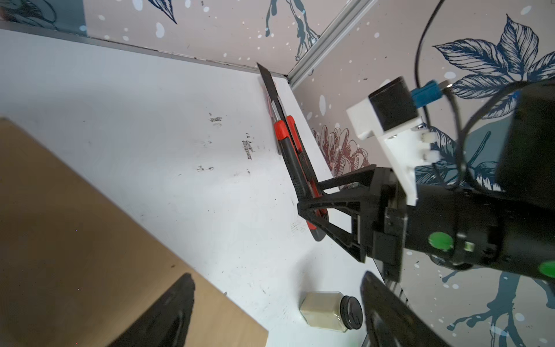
Should you shift left or right to be lined up with the red-and-black utility knife @ x=290, y=143? Answer: Right, no doubt.
how far ahead of the gripper tips is the red-and-black utility knife @ x=290, y=143 along its axis
A rough figure will do. Answer: 0.13 m along the approach axis.
Should the arm shift up or down, in the image from its camera, to be aimed at the red-and-black utility knife @ x=290, y=143? Answer: Direction: up.
